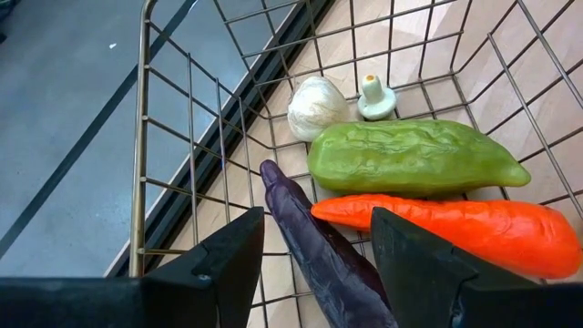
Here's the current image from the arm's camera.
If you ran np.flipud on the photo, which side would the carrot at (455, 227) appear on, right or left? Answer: right
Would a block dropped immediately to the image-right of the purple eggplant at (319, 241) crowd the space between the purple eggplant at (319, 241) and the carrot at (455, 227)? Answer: yes
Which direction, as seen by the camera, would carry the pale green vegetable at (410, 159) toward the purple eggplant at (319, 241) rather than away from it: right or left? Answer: left
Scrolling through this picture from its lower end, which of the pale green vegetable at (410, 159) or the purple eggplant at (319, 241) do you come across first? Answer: the purple eggplant
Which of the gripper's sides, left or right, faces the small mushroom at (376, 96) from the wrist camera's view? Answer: right
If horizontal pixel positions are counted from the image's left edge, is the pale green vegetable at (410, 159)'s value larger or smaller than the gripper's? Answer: larger
